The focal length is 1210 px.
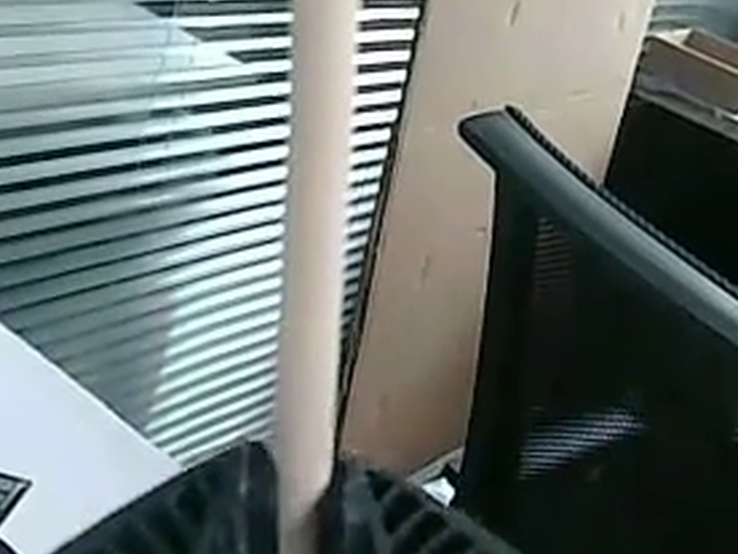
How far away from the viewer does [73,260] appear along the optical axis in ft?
2.95

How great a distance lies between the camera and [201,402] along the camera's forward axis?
3.592 feet

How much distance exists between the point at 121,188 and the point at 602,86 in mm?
506

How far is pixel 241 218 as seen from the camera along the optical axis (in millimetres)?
1019

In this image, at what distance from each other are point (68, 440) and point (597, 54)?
734mm

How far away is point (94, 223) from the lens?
899 millimetres

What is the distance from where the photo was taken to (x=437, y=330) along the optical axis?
1126 mm

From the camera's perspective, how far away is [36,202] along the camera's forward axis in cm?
84.7

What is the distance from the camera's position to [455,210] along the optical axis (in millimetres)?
1068

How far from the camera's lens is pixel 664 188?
1.30 meters

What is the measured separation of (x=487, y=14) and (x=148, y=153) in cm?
30.1

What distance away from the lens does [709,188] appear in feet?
4.21

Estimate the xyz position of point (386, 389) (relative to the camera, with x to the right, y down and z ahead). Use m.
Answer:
(0.016, 0.102, 1.101)

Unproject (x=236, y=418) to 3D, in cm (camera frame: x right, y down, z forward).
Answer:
(-12.5, 13.4, 114.7)

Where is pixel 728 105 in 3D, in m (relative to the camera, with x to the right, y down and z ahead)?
(0.366, -0.175, 1.263)

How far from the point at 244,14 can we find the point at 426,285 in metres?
0.30

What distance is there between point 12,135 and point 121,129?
9.4cm
